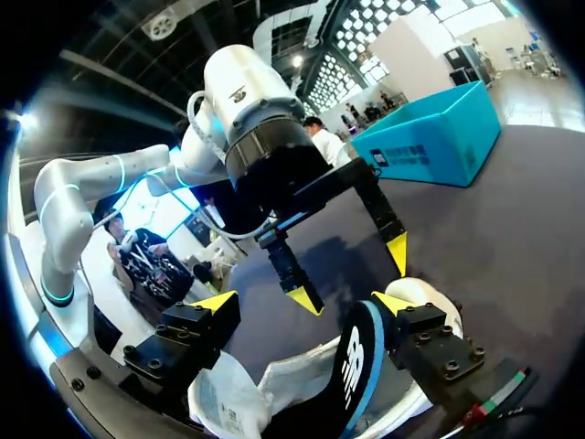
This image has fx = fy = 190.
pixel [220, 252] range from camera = 4.067 m
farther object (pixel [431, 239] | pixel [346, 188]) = pixel [431, 239]
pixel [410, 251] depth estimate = 0.259 m
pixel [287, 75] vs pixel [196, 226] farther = pixel [287, 75]
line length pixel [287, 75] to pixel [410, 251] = 8.091 m
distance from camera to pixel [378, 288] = 0.249 m
